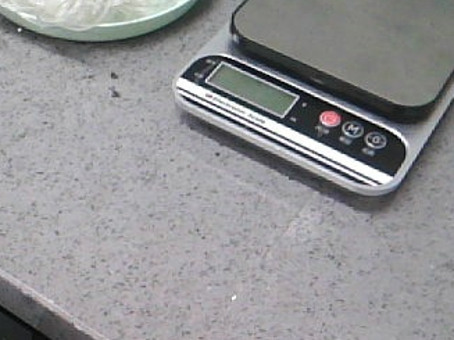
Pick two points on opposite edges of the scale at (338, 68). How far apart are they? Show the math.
Real size ≈ 14.0 cm
Edges: (244, 3), (447, 105)
Size in pixels = √((447 − 244)² + (105 − 3)²) = 227 px
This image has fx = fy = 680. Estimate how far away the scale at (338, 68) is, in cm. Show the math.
Distance from the camera = focal length × real size ÷ size in pixels = 680 × 14.0 ÷ 227 = 41.9 cm
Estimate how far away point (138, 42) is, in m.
0.470
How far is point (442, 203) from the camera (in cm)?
39.8
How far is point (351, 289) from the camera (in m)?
0.364
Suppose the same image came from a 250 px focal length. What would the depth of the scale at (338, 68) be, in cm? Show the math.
Distance from the camera = focal length × real size ÷ size in pixels = 250 × 14.0 ÷ 227 = 15.4 cm
